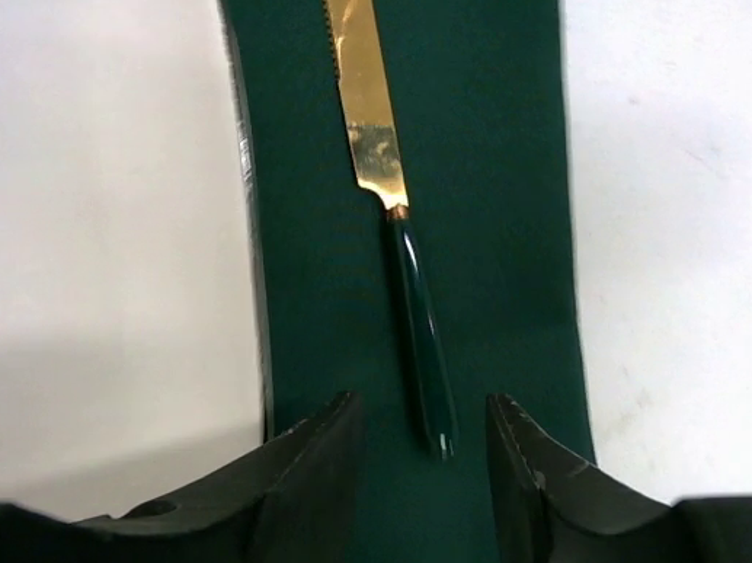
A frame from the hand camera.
**Question:** Should the camera swing left or right to carry the plate at column 102, row 204 away from the centre of the view?
A. right
B. left
**Answer:** A.

**Question:** To centre the placemat at column 493, row 160 in a zoomed-in view, which direction should the image itself be dragged, right or left?
A. right
B. left
**Answer:** B.

